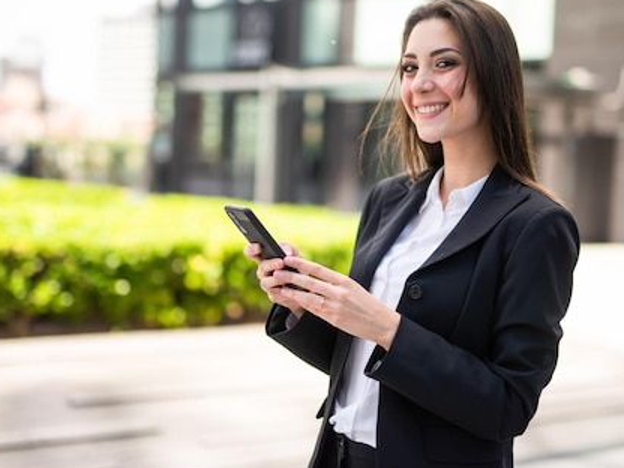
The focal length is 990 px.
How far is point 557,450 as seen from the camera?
17.9 feet

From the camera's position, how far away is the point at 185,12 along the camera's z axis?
2811 centimetres

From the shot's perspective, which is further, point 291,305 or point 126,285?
point 126,285

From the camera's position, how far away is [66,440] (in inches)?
201

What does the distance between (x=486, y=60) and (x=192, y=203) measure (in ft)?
37.5

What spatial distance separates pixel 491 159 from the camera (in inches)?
78.7

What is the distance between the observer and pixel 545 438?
5.67 m

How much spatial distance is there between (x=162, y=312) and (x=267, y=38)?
49.7 feet

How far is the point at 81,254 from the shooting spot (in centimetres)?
786

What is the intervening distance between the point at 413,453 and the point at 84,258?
20.8ft

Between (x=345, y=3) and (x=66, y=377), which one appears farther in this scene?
(x=345, y=3)

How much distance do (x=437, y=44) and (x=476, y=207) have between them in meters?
0.32

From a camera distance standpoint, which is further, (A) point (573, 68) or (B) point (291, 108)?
(B) point (291, 108)

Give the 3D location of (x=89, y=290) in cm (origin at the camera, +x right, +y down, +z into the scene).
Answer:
(-178, 45, 796)

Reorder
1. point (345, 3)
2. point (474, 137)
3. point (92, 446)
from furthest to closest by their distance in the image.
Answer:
point (345, 3)
point (92, 446)
point (474, 137)

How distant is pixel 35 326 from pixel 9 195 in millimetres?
7520

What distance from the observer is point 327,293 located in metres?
1.69

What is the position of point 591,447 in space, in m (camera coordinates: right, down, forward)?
(1.57, 1.20, 5.55)

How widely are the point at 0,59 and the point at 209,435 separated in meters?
60.9

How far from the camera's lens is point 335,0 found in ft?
76.7

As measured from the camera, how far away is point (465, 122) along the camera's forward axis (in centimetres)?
193

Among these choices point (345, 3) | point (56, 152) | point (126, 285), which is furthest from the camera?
point (56, 152)

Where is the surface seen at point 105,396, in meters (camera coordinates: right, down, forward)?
(-1.24, 0.97, 5.97)
